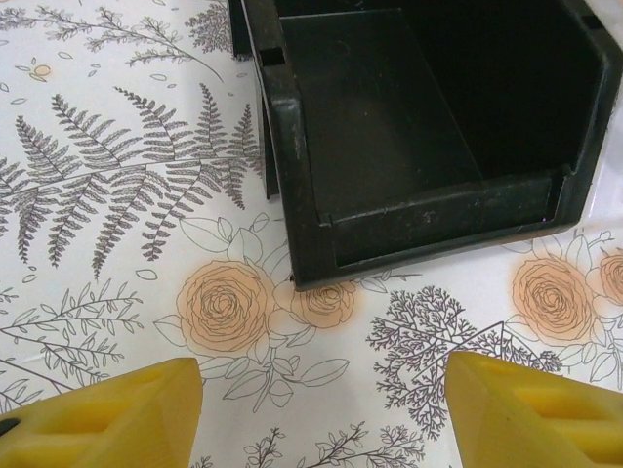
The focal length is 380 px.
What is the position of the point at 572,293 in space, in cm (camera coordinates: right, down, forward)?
(12.1, 2.8, 17.4)

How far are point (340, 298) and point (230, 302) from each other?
4.6cm

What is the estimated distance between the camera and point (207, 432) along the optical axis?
0.139 metres

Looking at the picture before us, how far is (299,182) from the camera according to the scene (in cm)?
11.4

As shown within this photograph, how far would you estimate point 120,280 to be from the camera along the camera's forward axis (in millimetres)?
158

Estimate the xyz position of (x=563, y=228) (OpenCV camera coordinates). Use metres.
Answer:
(0.103, -0.002, 0.152)

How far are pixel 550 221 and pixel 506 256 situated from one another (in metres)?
0.034

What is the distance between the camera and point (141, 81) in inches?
7.88

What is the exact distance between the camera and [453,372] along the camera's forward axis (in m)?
0.086

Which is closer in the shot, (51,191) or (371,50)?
(51,191)

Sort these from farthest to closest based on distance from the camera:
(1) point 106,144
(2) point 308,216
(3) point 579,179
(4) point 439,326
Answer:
(1) point 106,144 → (4) point 439,326 → (3) point 579,179 → (2) point 308,216

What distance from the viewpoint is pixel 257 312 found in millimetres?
158

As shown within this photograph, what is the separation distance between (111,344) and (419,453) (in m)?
0.126

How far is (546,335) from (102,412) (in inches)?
6.73

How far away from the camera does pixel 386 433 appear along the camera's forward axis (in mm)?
144

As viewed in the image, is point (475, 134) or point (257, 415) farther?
point (475, 134)

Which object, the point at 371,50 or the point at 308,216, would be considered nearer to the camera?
the point at 308,216

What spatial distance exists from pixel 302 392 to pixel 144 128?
0.476ft

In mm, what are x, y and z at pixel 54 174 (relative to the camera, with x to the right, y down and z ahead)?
(-119, -27, 175)

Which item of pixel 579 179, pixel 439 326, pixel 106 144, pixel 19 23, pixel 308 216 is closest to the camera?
pixel 308 216

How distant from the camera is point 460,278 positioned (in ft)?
0.564

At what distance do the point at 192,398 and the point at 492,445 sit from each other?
6.4 cm

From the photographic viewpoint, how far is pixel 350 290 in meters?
0.165
